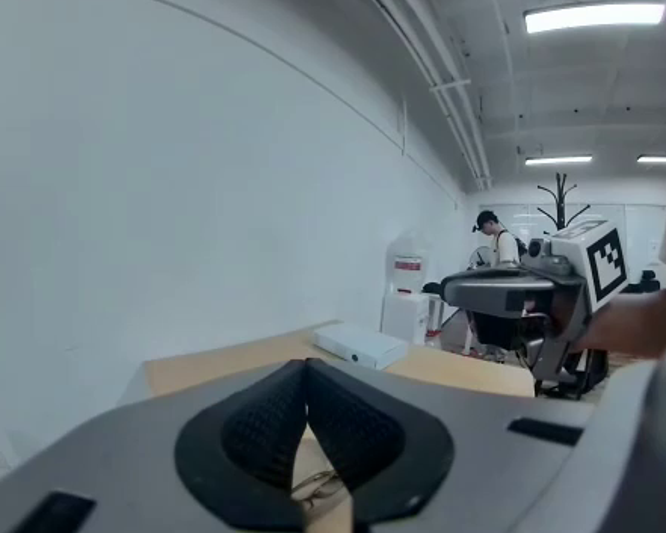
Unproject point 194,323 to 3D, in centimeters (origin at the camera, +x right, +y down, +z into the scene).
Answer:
(-49.0, 21.8, 72.0)

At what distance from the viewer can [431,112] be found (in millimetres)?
2621

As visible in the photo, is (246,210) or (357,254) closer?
(246,210)

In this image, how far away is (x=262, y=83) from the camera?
789mm

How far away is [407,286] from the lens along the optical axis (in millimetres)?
1720

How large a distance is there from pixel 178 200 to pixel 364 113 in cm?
138.9

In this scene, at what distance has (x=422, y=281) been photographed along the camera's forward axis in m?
1.726

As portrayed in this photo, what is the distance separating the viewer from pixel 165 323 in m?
0.638

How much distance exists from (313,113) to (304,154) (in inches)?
10.23

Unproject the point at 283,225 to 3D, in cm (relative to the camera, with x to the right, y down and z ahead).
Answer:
(-22.1, -18.2, 98.4)

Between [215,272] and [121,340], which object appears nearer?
[121,340]

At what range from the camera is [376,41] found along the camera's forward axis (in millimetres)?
1535

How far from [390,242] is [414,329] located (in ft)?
2.263

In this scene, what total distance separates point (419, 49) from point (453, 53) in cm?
40.8

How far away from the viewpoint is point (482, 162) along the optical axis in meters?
3.019

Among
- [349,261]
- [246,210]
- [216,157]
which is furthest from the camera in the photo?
[349,261]

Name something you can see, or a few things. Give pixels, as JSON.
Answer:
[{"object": "glasses", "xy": [322, 486]}]

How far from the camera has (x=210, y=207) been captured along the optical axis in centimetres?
71.9
